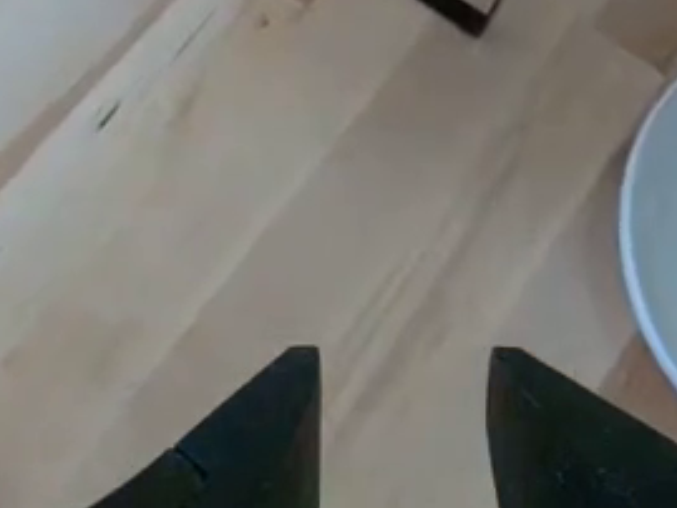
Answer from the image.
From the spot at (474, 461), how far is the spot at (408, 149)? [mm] Approximately 121 mm.
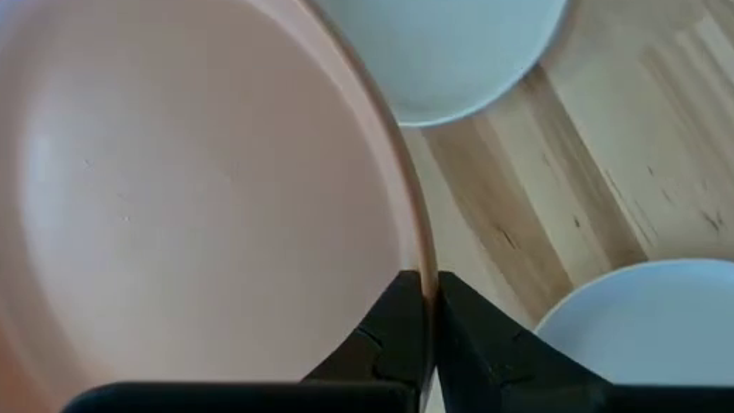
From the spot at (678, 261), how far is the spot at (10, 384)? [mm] Approximately 309 mm.
